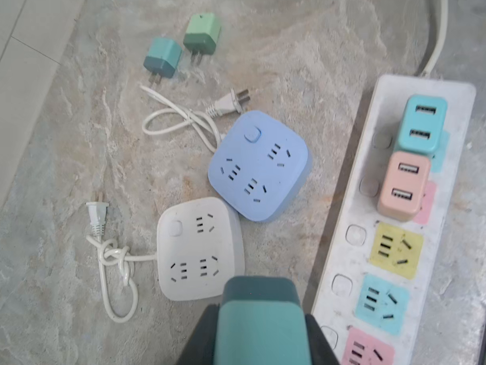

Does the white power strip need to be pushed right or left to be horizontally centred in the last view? left
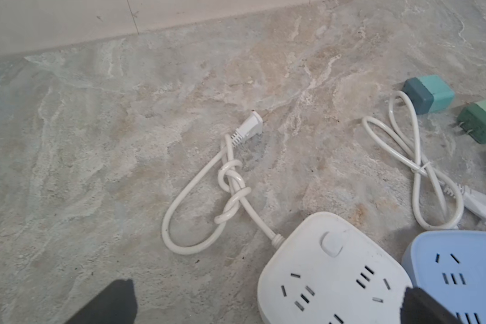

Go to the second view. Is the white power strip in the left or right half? right
